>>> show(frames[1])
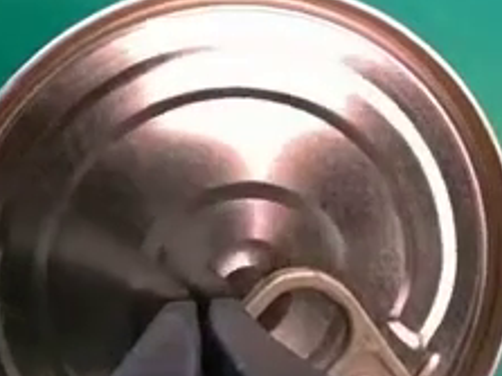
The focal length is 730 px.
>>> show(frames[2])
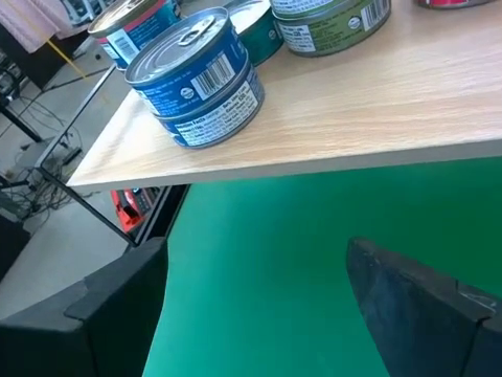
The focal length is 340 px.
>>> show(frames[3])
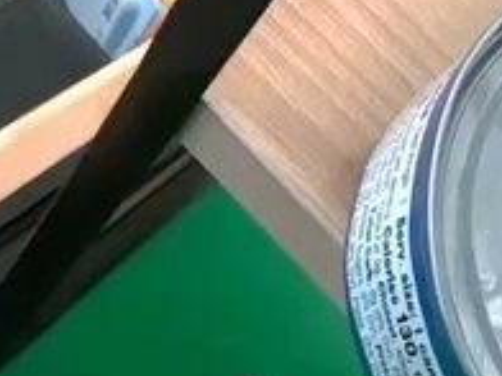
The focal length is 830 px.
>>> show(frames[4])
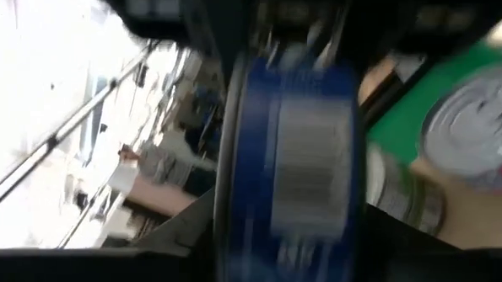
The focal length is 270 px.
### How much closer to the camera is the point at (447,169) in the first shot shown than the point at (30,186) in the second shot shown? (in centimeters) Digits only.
257.4

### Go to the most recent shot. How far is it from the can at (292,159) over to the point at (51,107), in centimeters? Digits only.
424.4

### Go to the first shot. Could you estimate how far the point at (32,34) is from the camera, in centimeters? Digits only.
12.9

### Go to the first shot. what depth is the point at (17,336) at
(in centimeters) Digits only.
12.0

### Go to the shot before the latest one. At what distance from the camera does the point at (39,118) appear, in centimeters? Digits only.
29.4

